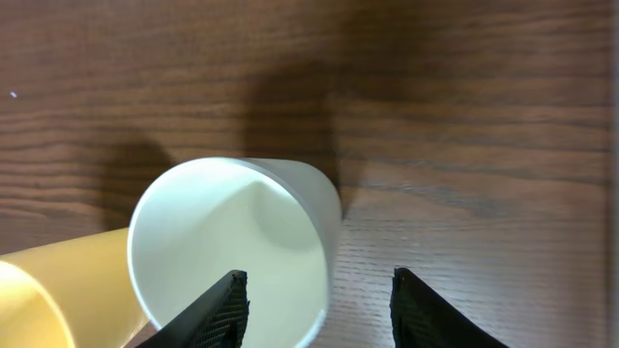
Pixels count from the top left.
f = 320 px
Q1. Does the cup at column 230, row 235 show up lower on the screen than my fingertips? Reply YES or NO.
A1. NO

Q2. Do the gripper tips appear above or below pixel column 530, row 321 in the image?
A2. above

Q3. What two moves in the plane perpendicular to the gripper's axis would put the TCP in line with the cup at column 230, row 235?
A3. 1.7 in left, 1.2 in down

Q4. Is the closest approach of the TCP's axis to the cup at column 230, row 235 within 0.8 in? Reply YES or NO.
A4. NO

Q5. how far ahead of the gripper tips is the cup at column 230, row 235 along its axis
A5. 2.5 in

